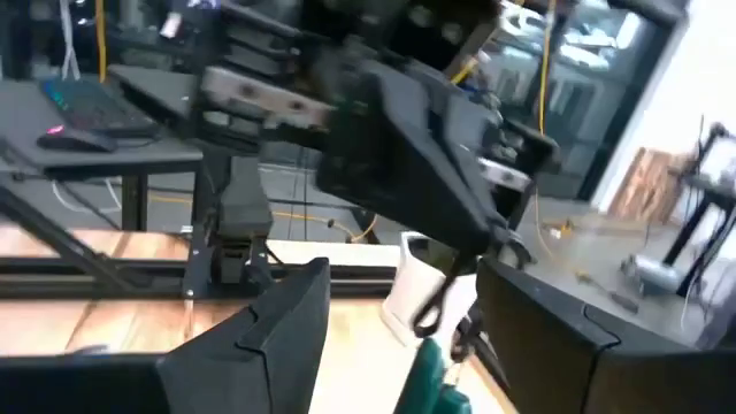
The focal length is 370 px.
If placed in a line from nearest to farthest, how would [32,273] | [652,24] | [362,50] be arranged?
1. [362,50]
2. [32,273]
3. [652,24]

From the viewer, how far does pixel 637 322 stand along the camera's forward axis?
2589mm

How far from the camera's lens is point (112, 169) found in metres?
0.76

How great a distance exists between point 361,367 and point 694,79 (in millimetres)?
5490

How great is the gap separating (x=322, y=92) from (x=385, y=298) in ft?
1.77

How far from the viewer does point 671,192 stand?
175.71 inches

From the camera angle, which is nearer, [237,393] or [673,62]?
[237,393]

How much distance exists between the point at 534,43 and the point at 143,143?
3.88 meters

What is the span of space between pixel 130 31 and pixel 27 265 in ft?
9.95

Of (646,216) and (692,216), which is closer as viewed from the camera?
(692,216)

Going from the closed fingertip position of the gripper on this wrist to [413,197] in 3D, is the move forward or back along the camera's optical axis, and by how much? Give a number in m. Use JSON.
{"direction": "forward", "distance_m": 0.026}

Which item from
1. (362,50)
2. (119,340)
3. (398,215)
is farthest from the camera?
(119,340)

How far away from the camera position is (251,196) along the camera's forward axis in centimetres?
51.8

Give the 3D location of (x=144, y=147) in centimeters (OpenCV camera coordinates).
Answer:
(-52.6, -13.4, 84.0)

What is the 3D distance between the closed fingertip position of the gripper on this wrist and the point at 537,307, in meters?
0.04

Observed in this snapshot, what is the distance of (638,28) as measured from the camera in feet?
13.81

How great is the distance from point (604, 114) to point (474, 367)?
16.814 ft

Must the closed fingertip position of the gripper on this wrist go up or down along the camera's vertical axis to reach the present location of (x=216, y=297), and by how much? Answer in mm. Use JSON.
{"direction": "down", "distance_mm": 111}

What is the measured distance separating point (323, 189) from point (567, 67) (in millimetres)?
4832

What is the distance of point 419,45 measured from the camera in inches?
6.97

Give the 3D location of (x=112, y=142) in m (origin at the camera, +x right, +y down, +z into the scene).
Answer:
(-0.572, -0.140, 0.799)

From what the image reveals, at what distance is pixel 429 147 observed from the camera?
138 mm

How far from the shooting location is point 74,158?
2.347 ft

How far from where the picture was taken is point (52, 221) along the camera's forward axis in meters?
0.45

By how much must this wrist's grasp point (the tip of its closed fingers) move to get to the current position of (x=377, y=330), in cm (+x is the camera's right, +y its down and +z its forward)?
(-0.7, 17.5, 47.0)

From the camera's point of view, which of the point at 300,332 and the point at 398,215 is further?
the point at 398,215

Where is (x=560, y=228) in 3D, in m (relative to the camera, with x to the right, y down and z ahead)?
(2.030, 0.239, 4.056)
